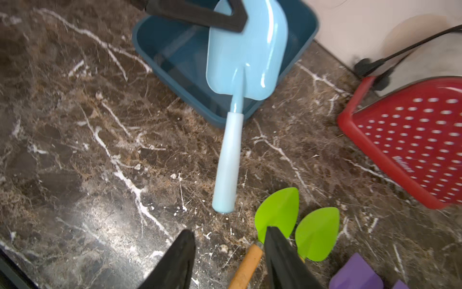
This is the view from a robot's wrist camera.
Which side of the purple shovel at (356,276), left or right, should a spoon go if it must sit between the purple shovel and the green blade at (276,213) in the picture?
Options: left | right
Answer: left
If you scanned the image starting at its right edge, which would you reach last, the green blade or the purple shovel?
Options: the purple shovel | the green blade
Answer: the green blade
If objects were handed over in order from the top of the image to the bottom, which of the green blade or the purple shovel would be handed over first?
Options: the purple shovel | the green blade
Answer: the green blade
